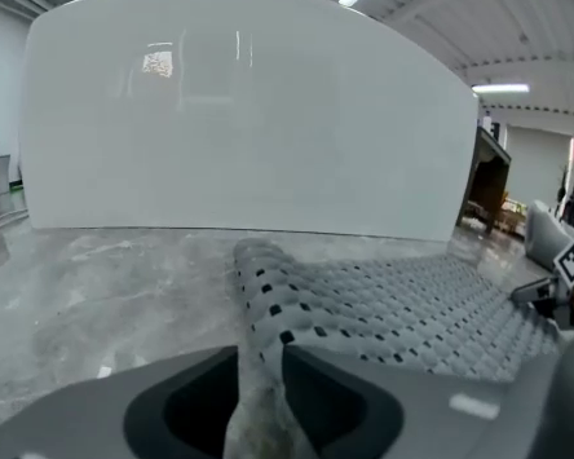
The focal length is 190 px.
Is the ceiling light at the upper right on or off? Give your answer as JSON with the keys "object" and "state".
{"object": "ceiling light", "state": "on"}
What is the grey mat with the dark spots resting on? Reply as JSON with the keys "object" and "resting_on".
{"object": "grey mat with dark spots", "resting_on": "grey surface"}
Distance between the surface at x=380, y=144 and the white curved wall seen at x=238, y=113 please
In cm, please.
About 32.4 centimeters apart.
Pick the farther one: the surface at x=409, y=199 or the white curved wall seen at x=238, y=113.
The surface at x=409, y=199 is further away.
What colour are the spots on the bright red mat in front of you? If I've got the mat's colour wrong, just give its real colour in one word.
Grey
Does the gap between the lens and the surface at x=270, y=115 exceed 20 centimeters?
yes
